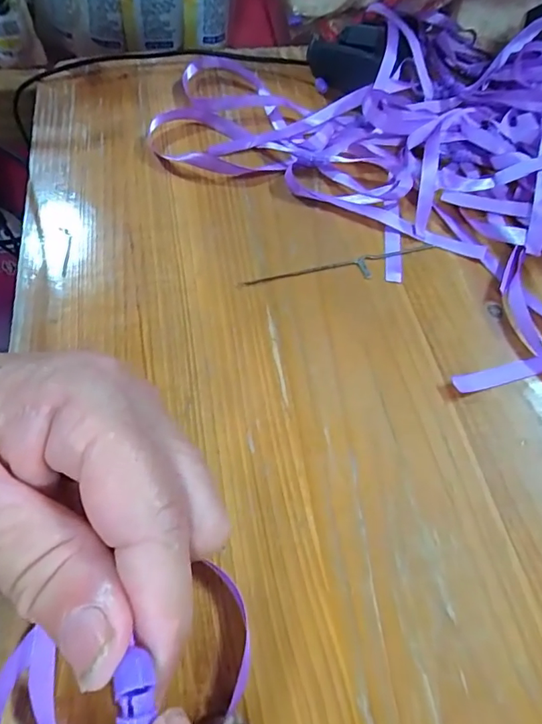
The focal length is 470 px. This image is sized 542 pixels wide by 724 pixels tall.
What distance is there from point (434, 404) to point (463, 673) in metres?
0.113

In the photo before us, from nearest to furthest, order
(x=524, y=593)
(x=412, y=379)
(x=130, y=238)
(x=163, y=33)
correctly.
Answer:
(x=524, y=593) → (x=412, y=379) → (x=130, y=238) → (x=163, y=33)

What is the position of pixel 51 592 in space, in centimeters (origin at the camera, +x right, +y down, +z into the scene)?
(-5.0, 5.2, 10.7)

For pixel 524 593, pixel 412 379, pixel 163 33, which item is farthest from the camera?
pixel 163 33

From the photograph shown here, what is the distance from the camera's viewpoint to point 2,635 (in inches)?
7.40

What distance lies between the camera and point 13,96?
407 mm

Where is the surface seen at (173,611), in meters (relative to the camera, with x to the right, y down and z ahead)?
(-0.022, 0.056, 0.108)

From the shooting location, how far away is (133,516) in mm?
108

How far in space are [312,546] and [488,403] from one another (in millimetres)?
117

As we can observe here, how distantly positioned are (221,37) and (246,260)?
1.032 feet

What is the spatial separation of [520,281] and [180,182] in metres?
0.227

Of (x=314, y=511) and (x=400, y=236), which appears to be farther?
(x=400, y=236)

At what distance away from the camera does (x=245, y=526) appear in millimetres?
210

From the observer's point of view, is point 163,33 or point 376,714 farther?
point 163,33

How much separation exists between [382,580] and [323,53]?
0.371 metres

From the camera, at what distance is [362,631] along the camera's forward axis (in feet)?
0.629

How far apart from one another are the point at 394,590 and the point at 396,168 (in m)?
0.257

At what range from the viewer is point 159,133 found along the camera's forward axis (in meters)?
0.339

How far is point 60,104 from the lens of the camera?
0.357 m

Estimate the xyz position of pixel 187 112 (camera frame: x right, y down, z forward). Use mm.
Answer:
(-62, -185, 344)

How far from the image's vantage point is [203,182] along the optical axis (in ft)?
1.035

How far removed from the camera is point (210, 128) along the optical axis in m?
0.340

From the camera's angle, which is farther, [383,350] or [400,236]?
[400,236]
